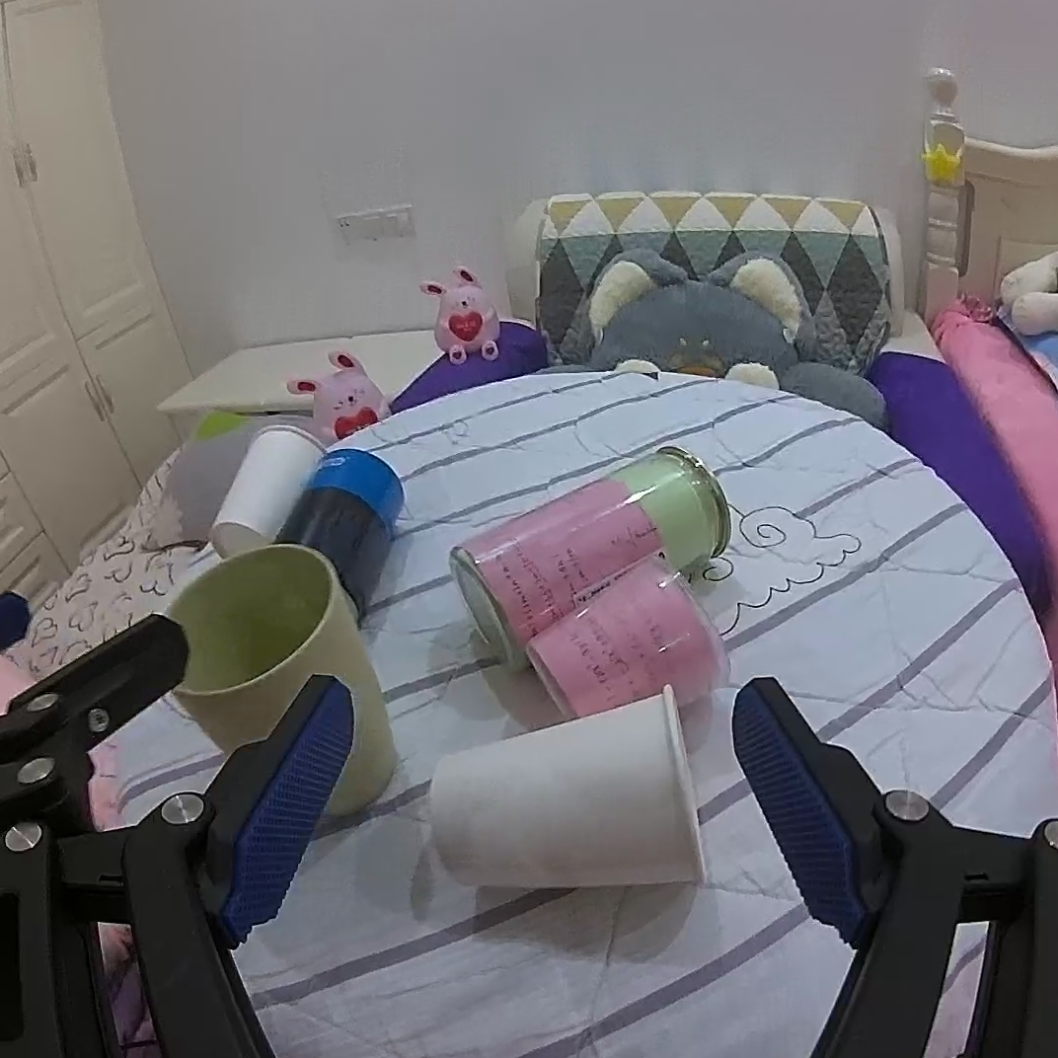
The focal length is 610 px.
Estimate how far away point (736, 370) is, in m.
0.89
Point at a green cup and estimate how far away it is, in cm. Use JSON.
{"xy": [267, 620], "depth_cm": 23.9}
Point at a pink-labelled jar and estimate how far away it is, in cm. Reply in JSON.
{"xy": [641, 638], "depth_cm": 23.2}
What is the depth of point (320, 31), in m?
1.03
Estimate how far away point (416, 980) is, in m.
0.17
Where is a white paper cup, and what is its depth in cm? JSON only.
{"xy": [580, 802], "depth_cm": 17.2}
